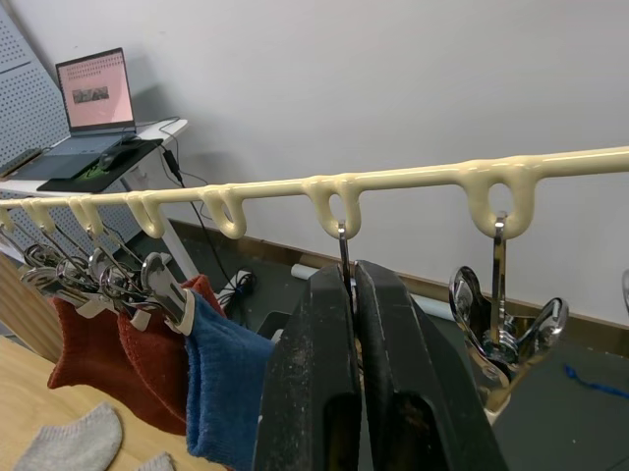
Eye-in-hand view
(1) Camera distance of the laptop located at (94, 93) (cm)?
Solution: 123.8 centimeters
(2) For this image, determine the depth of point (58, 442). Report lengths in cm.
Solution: 35.1 centimeters
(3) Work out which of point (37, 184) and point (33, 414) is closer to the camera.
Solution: point (33, 414)
